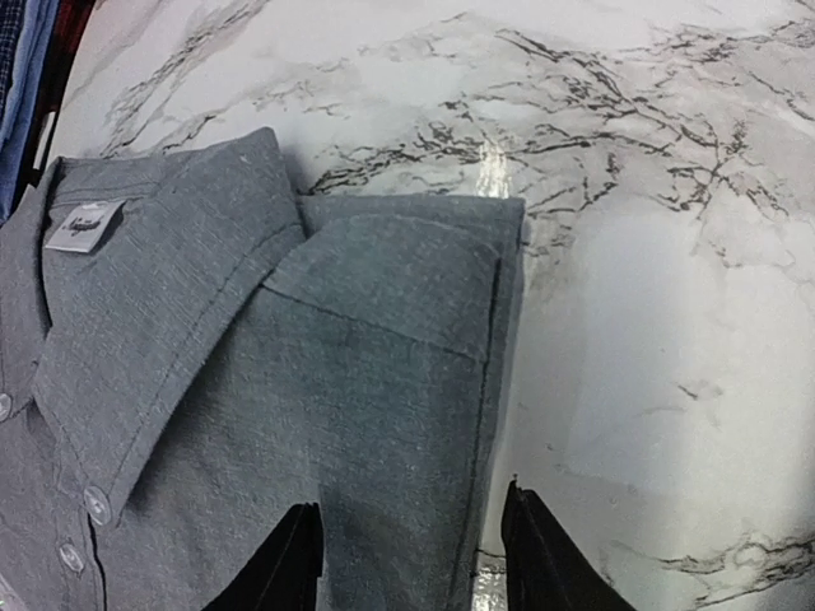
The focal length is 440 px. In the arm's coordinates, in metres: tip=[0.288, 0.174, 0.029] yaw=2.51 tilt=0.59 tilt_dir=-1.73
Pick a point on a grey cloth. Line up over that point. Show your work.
Grey cloth: at (256, 353)
Where the gripper would land: (410, 511)
Error right in the picture ≈ -0.038 m
Error up in the picture ≈ 0.040 m
Picture right, in the arm's axes = (cos(yaw), sin(yaw)) = (cos(2.51), sin(2.51)) = (-0.807, 0.590)
Picture up, in the arm's axes = (-sin(yaw), cos(yaw)) = (-0.590, -0.807)
Move = error right × picture right + error up × picture up = -0.038 × (-0.807, 0.590) + 0.040 × (-0.590, -0.807) = (0.007, -0.055) m
New position = tip + move = (0.288, 0.174) + (0.007, -0.055) = (0.295, 0.119) m
Distance to move = √(0.007² + (-0.055)²) = 0.055 m
Lined up to begin with (within 0.02 m)? 0.055 ≥ 0.02, so no
